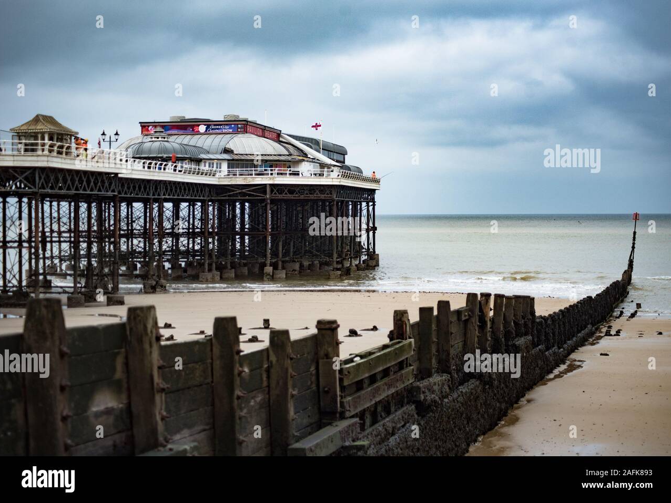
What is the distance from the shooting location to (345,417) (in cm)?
988

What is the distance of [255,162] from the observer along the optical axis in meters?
59.3

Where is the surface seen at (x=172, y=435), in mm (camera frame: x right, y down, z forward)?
(-1528, 1722, 7312)

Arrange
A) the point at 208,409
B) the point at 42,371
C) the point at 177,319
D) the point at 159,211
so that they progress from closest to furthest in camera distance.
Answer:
the point at 42,371
the point at 208,409
the point at 177,319
the point at 159,211

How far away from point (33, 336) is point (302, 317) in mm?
20739

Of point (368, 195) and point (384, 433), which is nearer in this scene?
point (384, 433)

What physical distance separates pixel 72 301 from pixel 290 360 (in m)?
22.5

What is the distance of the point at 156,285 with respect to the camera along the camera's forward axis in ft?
126

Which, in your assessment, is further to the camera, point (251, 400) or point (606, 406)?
point (606, 406)

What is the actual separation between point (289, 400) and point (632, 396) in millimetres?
10512

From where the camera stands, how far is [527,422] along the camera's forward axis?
15.4 meters

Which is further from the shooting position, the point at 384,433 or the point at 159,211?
the point at 159,211

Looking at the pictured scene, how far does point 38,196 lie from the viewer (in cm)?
2830

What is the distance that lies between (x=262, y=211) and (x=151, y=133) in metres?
12.8

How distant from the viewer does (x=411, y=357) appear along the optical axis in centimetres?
1306

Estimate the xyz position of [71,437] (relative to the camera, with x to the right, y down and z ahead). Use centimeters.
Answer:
(-210, 148, 622)

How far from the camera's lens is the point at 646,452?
41.3 ft

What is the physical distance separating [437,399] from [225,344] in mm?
6316

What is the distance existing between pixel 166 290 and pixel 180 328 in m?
18.2

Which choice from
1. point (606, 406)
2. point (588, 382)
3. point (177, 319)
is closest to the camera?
point (606, 406)

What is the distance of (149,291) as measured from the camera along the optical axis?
37.7 m

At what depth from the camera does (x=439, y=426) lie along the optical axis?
13.0 meters

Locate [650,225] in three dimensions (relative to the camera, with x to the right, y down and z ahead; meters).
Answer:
(24.43, -2.00, 60.58)
